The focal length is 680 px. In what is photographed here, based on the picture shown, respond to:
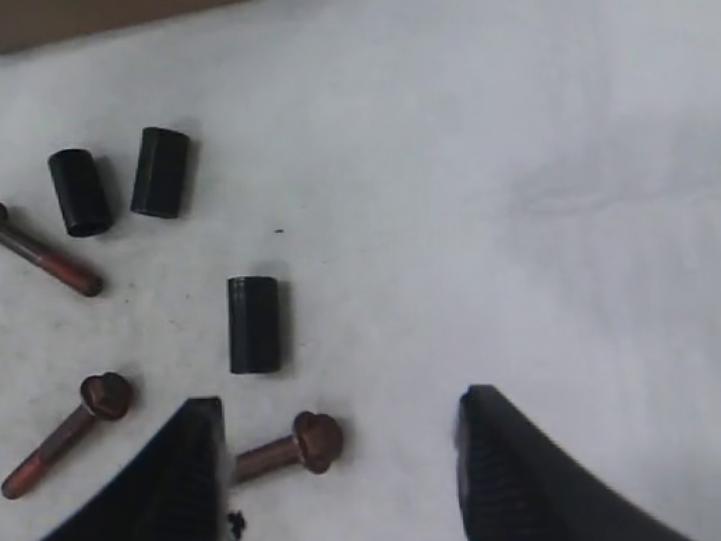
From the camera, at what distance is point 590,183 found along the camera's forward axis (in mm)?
215

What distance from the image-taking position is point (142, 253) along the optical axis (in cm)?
27.2

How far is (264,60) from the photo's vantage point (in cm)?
26.1

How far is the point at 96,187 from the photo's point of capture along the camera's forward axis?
275 millimetres

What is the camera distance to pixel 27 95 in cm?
30.2

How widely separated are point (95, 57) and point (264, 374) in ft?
0.52

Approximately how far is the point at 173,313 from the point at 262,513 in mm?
81

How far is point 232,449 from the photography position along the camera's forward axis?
24.9 centimetres

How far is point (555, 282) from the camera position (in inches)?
8.49

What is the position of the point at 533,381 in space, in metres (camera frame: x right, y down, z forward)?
(0.053, 0.034, 0.216)

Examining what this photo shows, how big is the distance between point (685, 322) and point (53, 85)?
0.874 feet

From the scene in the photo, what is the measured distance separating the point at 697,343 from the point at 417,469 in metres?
0.09

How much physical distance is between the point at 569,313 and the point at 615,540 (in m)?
0.14

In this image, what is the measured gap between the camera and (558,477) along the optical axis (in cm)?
9.0

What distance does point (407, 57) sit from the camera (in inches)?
9.44

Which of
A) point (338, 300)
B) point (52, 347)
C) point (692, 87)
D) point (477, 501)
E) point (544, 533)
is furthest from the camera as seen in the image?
point (52, 347)

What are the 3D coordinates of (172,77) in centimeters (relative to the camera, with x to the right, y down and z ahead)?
(-7.7, -7.9, 27.5)

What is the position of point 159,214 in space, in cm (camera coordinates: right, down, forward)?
(-7.7, -2.2, 25.7)

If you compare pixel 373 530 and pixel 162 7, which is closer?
pixel 373 530

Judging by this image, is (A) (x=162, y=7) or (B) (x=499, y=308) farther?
(A) (x=162, y=7)

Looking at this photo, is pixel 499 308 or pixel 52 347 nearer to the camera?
pixel 499 308

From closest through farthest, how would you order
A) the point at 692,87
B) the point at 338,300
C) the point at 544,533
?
the point at 544,533
the point at 692,87
the point at 338,300

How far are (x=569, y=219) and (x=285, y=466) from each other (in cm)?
12.4
